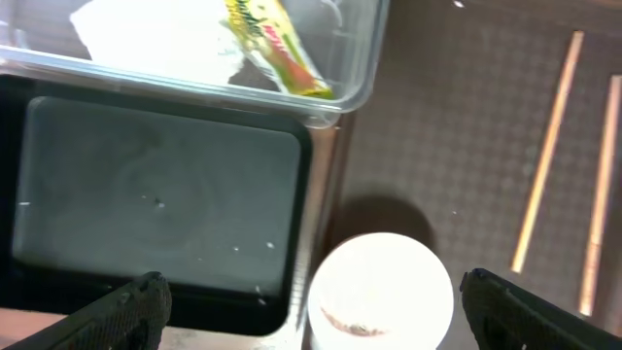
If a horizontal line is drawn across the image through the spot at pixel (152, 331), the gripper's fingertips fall above it.
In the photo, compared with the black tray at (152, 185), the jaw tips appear lower.
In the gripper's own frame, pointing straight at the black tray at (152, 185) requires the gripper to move down.
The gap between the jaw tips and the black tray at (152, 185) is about 248 mm.
